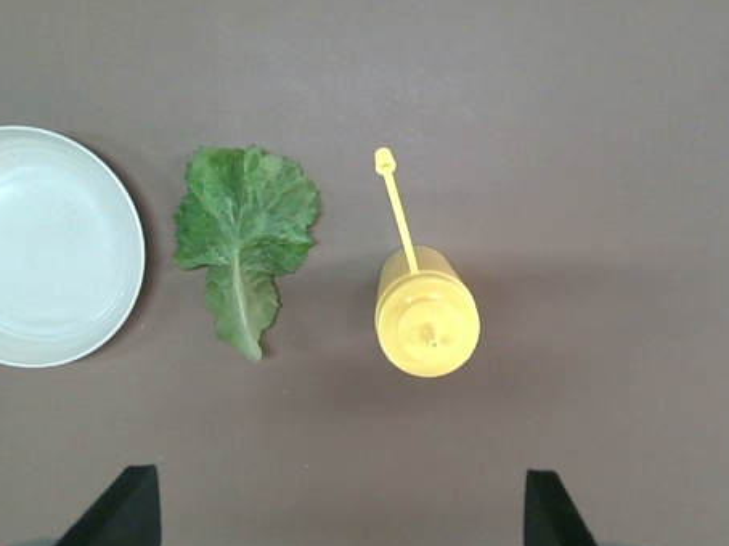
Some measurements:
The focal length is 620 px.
Question: Would the green lettuce leaf be left of centre in a horizontally flipped copy of this image?
A) no
B) yes
Answer: A) no

Question: Panning which way, left or right, would be a mistake if you want the green lettuce leaf centred in the shot?
A) left
B) right
Answer: B) right

Question: Moving your eyes upward from the bottom of the picture, which do you hit first: the green lettuce leaf or the yellow squeeze bottle at (426,313)?
A) the yellow squeeze bottle
B) the green lettuce leaf
Answer: A) the yellow squeeze bottle

Question: Suppose the photo is turned upside down. Does the yellow squeeze bottle at (426,313) end up nearer the top than the green lettuce leaf?
A) yes
B) no
Answer: A) yes

